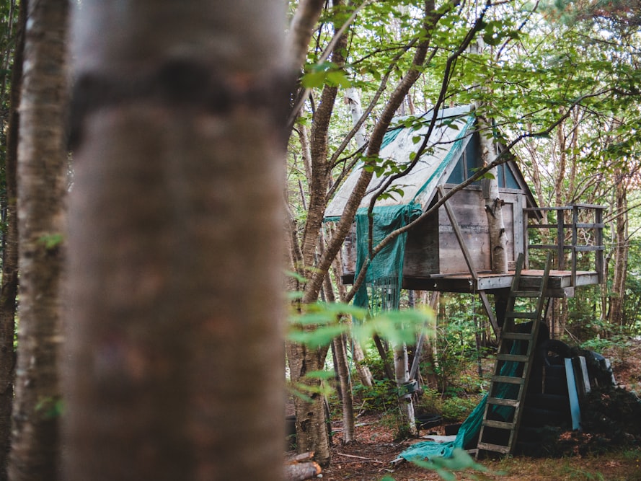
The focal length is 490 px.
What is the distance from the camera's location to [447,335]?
14278 millimetres

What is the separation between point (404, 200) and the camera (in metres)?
8.36

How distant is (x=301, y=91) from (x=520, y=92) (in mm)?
3875

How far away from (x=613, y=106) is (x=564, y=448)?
513 centimetres

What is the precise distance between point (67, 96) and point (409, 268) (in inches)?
301

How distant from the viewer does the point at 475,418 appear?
8634 mm

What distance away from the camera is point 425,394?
504 inches

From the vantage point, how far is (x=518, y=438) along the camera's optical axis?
8.22 m

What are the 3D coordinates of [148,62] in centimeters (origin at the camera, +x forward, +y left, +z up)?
(48, 17, 17)

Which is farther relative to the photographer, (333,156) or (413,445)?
(413,445)

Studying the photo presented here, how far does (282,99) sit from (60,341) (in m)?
1.08

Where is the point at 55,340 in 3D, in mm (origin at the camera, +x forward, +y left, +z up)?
(1308, 694, -263)

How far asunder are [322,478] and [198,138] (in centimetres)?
696

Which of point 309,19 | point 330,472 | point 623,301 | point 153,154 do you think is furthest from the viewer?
point 623,301

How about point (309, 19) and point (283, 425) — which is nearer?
point (283, 425)

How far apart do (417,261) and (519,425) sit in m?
3.19

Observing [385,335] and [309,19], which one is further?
[309,19]

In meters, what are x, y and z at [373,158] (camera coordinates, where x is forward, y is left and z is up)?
(4.50, -0.49, 0.75)

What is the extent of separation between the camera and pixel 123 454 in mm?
453

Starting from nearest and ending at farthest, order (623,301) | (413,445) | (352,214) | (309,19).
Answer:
(309,19)
(352,214)
(413,445)
(623,301)

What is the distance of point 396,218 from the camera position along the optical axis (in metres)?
8.22

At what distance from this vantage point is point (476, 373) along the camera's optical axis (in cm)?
1548

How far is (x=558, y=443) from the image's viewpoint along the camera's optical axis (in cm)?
757
